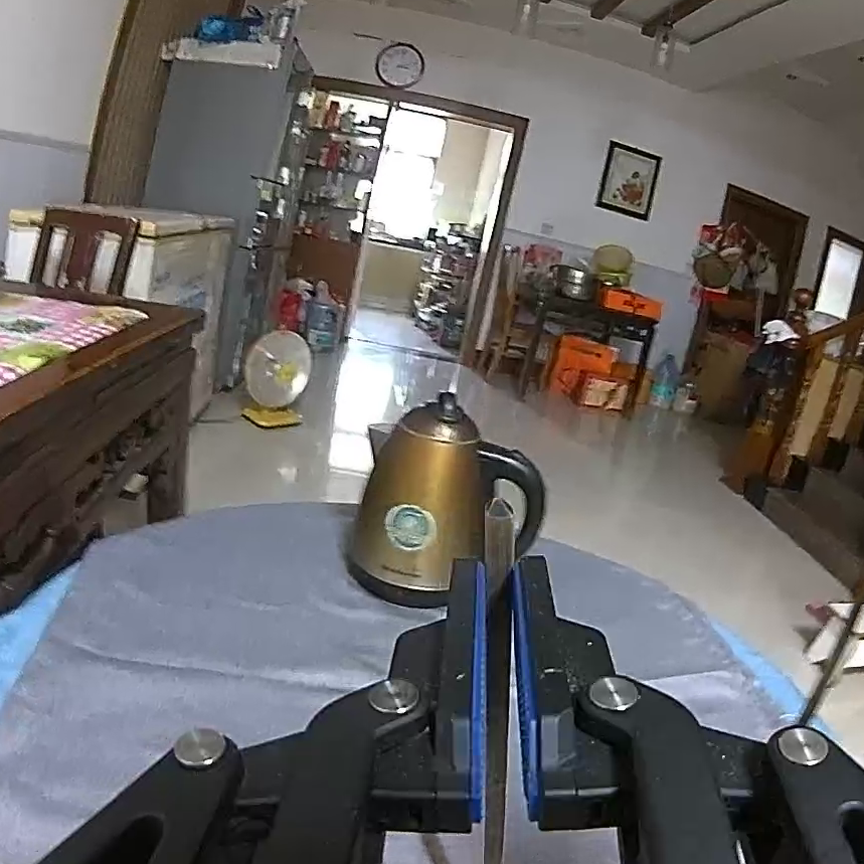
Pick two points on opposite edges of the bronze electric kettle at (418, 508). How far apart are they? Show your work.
Actual size ~ 22.1 cm
Edge pixels: (347, 553), (511, 450)
Size in the image = sqrt((511 - 347)**2 + (553 - 450)**2) = 194 px
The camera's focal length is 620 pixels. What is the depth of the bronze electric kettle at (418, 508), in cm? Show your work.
Distance from the camera = focal length * actual size / size in the image = 620 * 22.1 / 194 = 70.6 cm
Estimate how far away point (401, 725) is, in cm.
7.1
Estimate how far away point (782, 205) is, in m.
4.832
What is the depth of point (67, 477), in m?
0.564
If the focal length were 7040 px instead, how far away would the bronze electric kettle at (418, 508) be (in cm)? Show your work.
Distance from the camera = focal length * actual size / size in the image = 7040 * 22.1 / 194 = 802.0 cm
